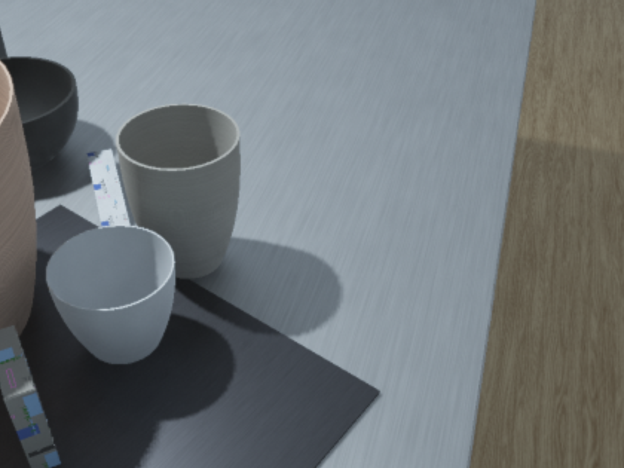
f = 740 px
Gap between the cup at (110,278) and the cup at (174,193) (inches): 0.5
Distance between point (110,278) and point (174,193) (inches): 3.5
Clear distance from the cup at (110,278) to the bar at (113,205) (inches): 2.7
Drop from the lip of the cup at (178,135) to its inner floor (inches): 4.3
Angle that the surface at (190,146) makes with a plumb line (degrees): 3
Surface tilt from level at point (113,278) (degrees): 74
